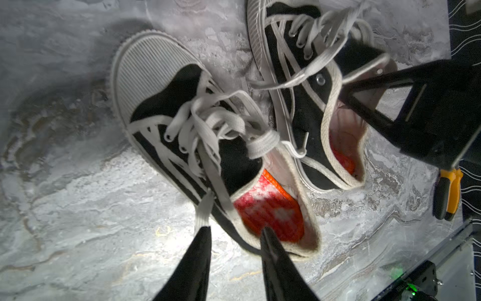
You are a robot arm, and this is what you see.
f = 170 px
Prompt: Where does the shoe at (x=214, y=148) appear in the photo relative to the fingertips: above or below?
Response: In the photo, the shoe at (x=214, y=148) is above the fingertips.

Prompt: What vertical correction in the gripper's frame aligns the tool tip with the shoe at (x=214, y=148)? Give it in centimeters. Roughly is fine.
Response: It's 3 centimeters up.

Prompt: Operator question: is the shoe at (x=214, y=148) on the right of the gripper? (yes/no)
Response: no

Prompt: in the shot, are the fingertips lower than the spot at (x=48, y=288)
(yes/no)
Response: No.

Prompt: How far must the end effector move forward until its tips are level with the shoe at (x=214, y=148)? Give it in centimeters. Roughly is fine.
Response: 4 centimeters or so.

